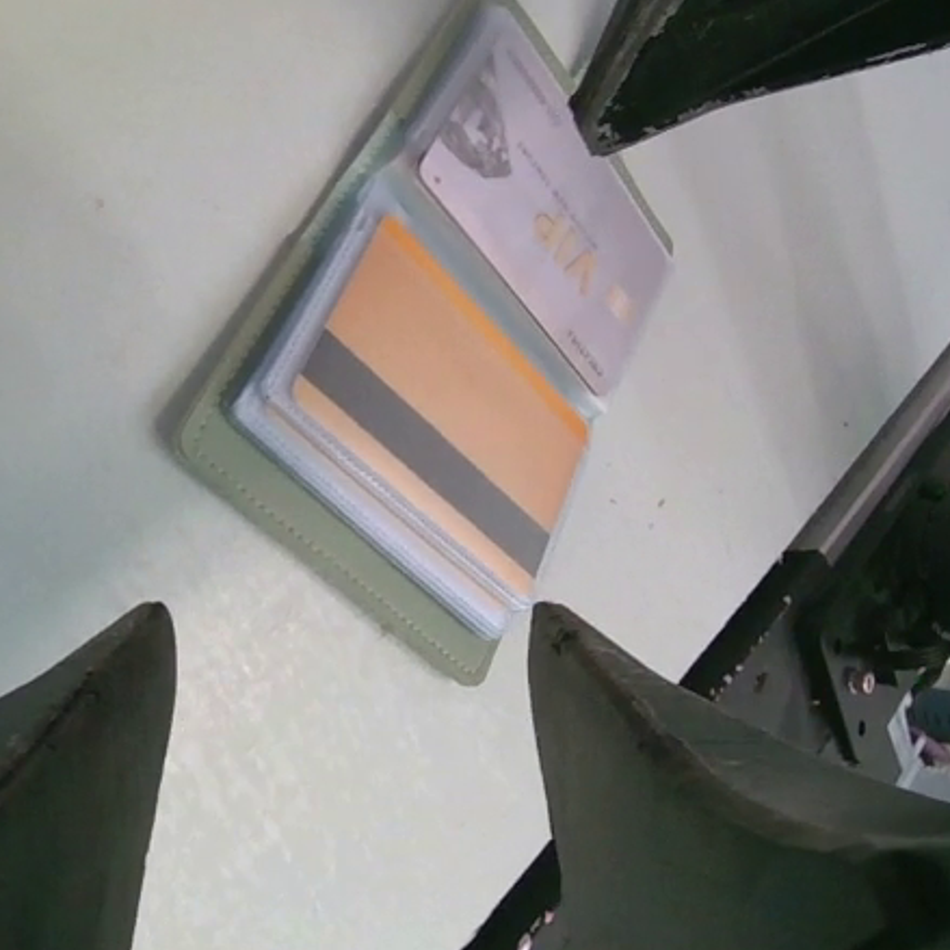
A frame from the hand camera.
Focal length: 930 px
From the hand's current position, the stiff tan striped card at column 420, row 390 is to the right.
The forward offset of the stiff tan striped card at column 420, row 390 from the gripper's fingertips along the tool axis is 8.1 centimetres.
